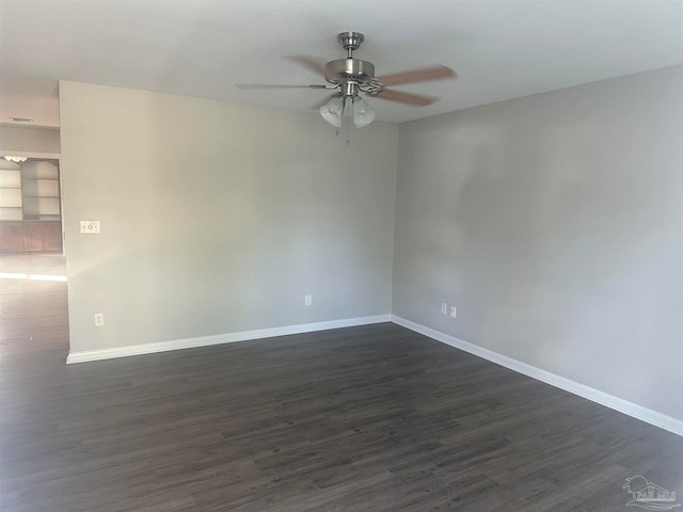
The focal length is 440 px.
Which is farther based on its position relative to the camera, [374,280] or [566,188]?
[374,280]

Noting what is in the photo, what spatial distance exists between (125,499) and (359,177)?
158 inches

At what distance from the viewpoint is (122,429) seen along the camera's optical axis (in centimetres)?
289

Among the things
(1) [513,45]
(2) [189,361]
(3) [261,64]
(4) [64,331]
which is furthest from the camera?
(4) [64,331]

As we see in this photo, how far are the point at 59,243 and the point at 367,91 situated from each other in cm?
1096

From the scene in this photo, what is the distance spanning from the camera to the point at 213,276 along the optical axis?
4.60 m

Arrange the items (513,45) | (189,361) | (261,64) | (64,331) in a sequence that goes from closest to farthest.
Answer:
(513,45), (261,64), (189,361), (64,331)

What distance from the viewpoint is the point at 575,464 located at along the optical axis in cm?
261

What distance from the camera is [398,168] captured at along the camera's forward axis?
5.53 metres

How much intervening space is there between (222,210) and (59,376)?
6.79ft

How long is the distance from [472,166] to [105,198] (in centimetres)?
357

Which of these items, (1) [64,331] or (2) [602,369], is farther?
(1) [64,331]

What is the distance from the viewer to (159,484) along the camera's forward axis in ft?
7.64

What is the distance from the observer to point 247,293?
4789 mm

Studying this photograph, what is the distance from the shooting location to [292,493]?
2291 mm

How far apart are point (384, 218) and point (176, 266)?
2564 millimetres

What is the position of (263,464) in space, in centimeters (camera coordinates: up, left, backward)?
(-121, 46, -254)

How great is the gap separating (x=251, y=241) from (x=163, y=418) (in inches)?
84.5

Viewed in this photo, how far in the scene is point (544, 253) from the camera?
3.81 m

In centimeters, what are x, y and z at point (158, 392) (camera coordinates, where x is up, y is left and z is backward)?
(-108, 146, -348)

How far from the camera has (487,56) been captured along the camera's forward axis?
2.88m

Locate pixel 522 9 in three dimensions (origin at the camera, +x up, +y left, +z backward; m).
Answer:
(1.22, -0.89, -2.16)

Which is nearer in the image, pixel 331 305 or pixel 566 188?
pixel 566 188
